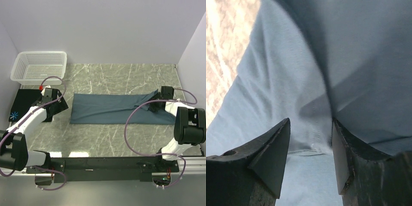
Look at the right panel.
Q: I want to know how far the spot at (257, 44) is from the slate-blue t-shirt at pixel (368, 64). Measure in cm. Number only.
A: 9.3
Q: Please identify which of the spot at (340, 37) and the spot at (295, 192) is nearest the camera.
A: spot at (340, 37)
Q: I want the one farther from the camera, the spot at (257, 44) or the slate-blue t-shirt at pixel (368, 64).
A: spot at (257, 44)
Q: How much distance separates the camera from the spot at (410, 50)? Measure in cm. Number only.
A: 9.5
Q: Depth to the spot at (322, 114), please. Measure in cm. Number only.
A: 14.9
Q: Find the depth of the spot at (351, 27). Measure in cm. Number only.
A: 10.7
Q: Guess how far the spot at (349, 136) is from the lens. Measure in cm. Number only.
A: 10.0
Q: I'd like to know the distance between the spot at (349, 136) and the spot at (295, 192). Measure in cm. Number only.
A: 19.9
